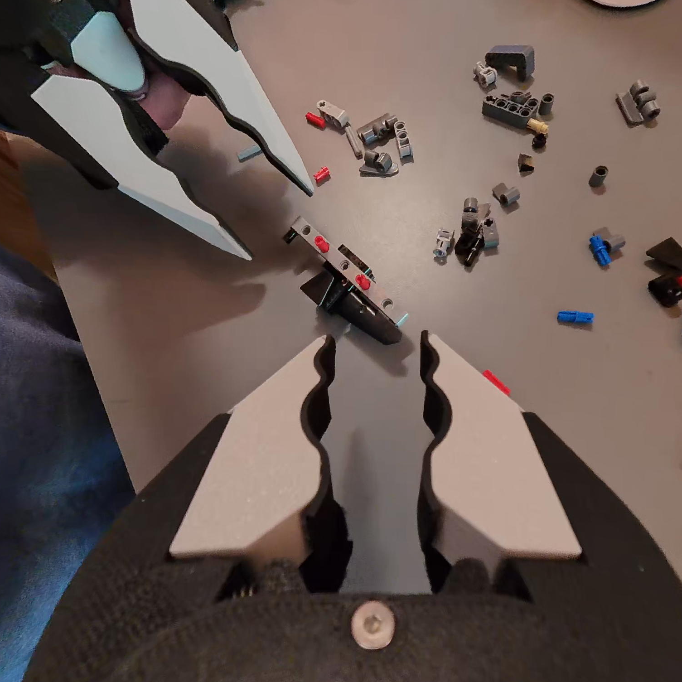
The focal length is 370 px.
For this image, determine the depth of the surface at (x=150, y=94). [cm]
Approx. 22.6 centimeters.

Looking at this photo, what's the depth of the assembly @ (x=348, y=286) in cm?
Approx. 19.1 centimeters.

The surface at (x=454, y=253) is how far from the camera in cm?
Approx. 20.3 centimeters.

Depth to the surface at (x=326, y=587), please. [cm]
Approx. 15.8 centimeters.

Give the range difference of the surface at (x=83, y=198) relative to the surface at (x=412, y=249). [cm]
Approx. 8.0 centimeters.

